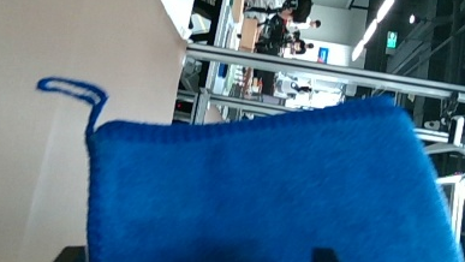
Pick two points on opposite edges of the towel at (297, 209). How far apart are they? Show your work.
Physical span ~ 13.5 cm
Opposite edges: (89, 247), (438, 184)
Span in pixels = sqrt((438 - 89)**2 + (247 - 184)**2) = 355 px
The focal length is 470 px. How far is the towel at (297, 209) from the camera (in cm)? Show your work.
Depth = focal length * physical span / span in pixels = 470 * 13.5 / 355 = 17.9 cm
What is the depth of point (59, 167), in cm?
75.0
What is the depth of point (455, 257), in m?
0.177
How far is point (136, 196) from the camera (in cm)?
16.8
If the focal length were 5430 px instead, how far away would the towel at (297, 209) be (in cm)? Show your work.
Depth = focal length * physical span / span in pixels = 5430 * 13.5 / 355 = 206.5 cm
